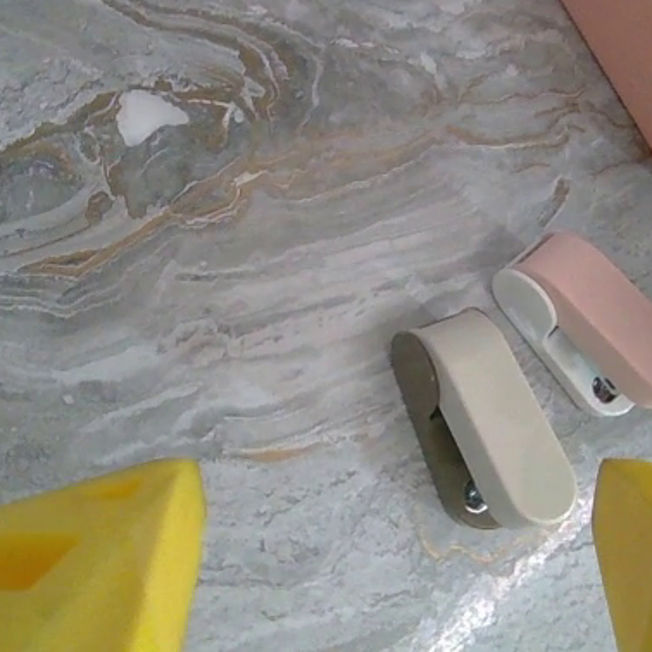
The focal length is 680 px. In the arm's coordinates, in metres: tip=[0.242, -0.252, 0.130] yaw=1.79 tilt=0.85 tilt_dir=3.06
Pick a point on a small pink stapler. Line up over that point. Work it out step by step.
Small pink stapler: pixel (601, 337)
Going straight down, the gripper lands at: (271, 493)
Offset right in the image ≈ 0.092 m
Offset up in the image ≈ 0.046 m
Image right, in the arm's axes = (cos(yaw), sin(yaw)) = (cos(1.79), sin(1.79)) = (-0.217, 0.976)
Image up, in the arm's axes = (-sin(yaw), cos(yaw)) = (-0.976, -0.217)
Move = offset right · image right + offset up · image up = 0.092 · (-0.217, 0.976) + 0.046 · (-0.976, -0.217) = (-0.065, 0.080) m
Target = tip + move = (0.242, -0.252) + (-0.065, 0.080) = (0.177, -0.172) m
Length of the move = √((-0.065)² + 0.080²) = 0.103 m
Lined up before the move (within 0.02 m)? 0.103 ≥ 0.02, so no
